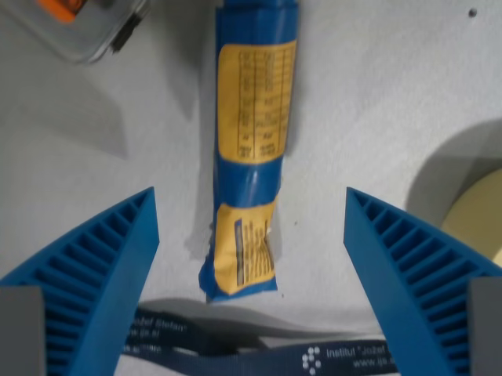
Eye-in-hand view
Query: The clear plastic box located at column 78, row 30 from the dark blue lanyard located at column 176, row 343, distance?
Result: 17.0 cm
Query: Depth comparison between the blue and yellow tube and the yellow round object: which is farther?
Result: the yellow round object
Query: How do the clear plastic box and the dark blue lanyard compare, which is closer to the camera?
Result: the clear plastic box
